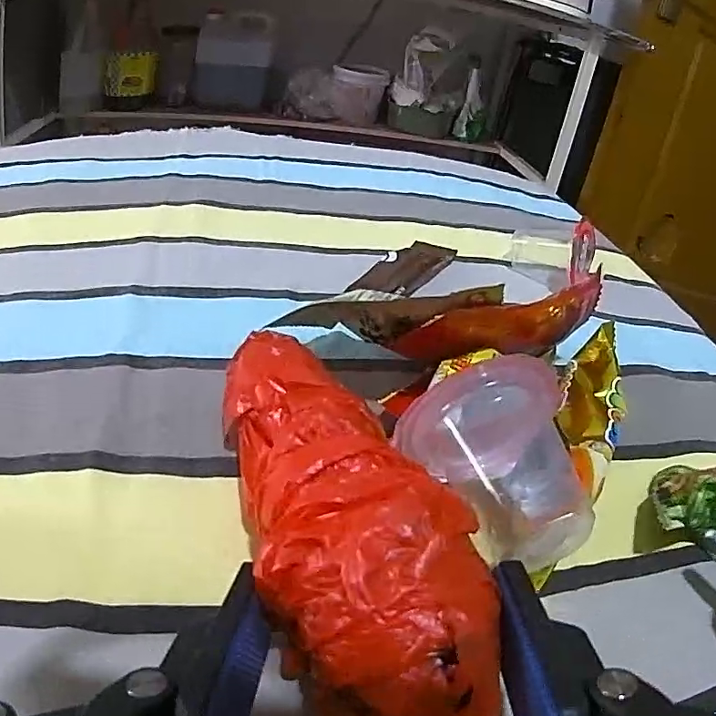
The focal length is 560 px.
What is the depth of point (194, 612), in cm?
12.8
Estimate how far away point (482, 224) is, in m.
0.36
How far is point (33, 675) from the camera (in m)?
0.10
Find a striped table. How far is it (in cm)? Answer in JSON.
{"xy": [39, 276], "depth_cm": 22.2}
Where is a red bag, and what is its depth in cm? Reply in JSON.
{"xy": [357, 549], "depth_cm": 9.8}
